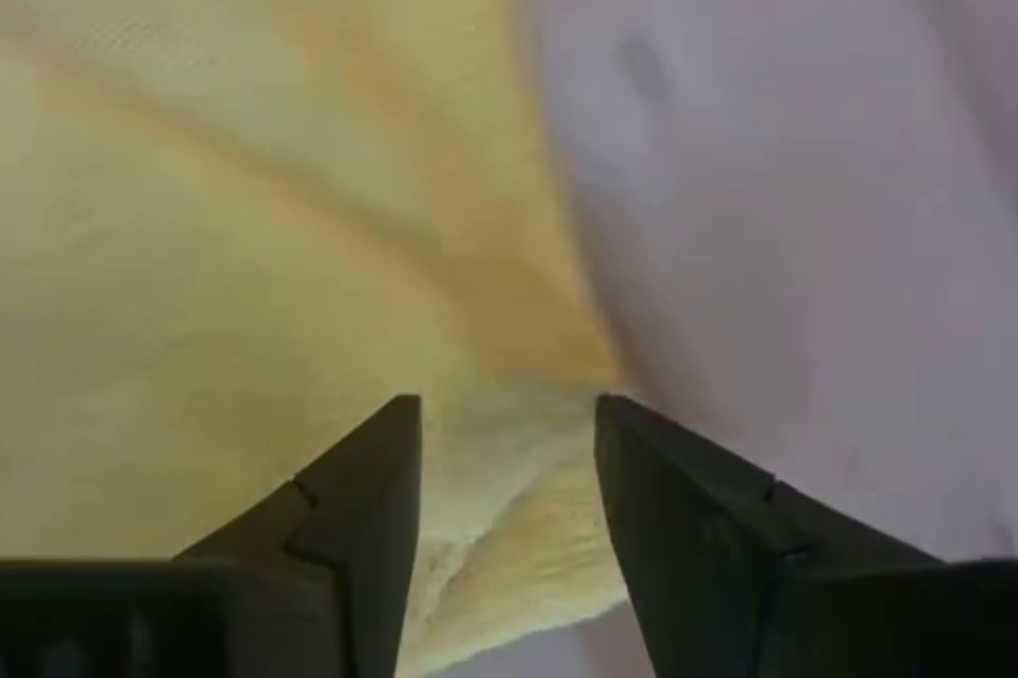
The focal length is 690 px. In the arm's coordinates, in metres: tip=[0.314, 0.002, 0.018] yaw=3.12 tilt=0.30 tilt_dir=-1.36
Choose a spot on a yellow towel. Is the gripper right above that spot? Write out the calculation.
Yellow towel: at (505, 520)
Where the gripper would land: (508, 391)
Error right in the picture ~ 0.000 m
Error up in the picture ~ -0.025 m
Picture right, in the arm's axes = (cos(yaw), sin(yaw)) = (cos(3.12), sin(3.12)) = (-1.000, 0.022)
Picture up, in the arm's axes = (-sin(yaw), cos(yaw)) = (-0.022, -1.000)
Move = error right * picture right + error up * picture up = 0.000 * (-1.000, 0.022) + (-0.025) * (-0.022, -1.000) = (0.001, 0.025) m
New position = tip + move = (0.314, 0.002) + (0.001, 0.025) = (0.315, 0.027) m
Length of the move = sqrt(0.001**2 + 0.025**2) = 0.025 m
Lined up (within 0.02 m)? 0.025 >= 0.02, so no
